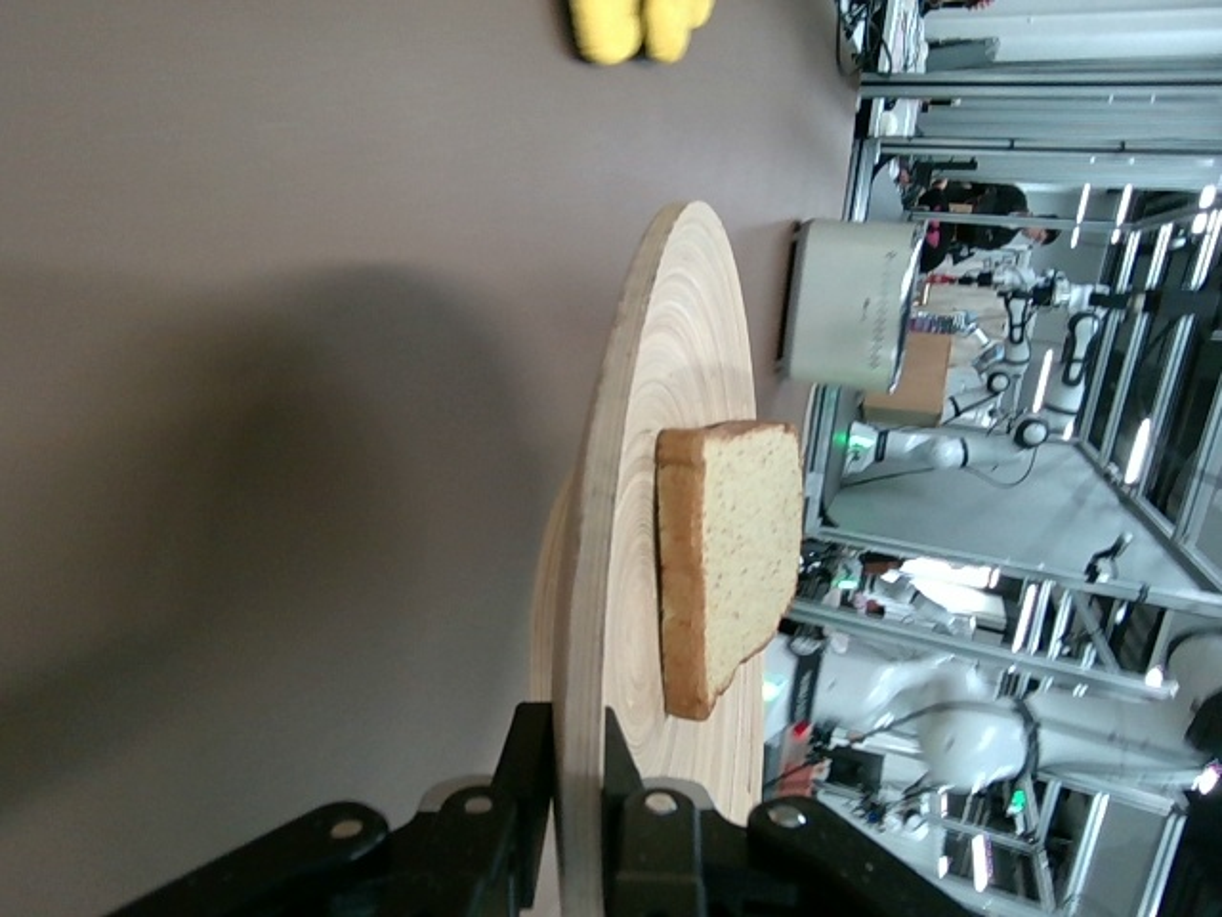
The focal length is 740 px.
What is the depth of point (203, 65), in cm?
20.9
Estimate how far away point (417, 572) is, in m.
0.35
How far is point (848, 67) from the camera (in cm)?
131.7
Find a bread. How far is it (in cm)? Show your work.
Location: (728, 476)
Opposite edges: (727, 423), (733, 675)
Apparent size = √((733 - 727)² + (675 - 423)²) = 252 px
Real size ≈ 10.5 cm
Depth = focal length × real size / apparent size = 740 × 10.5 / 252 = 30.8 cm
